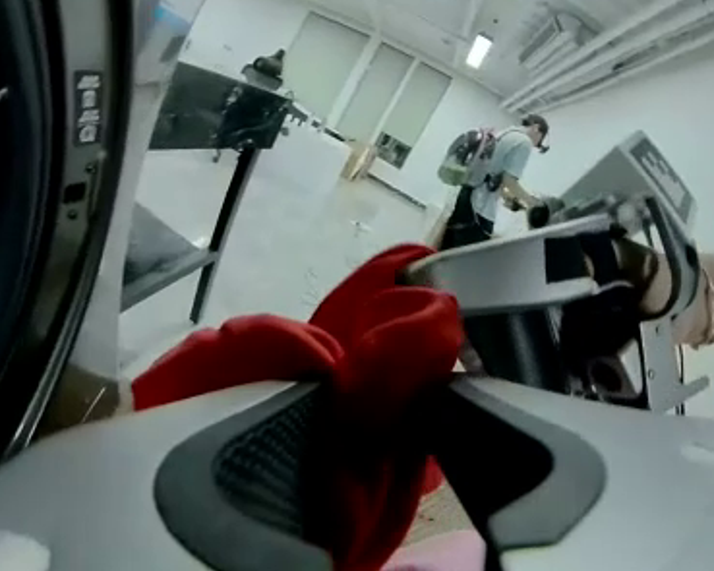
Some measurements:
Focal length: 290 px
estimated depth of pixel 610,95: 183.0 cm.
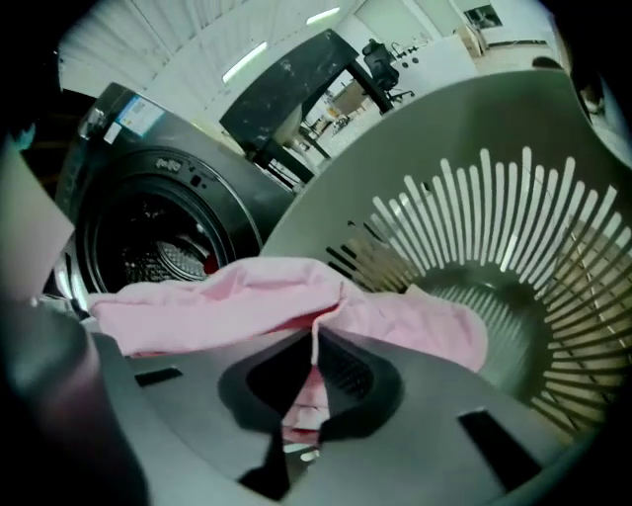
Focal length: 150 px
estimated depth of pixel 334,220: 16.7 cm.
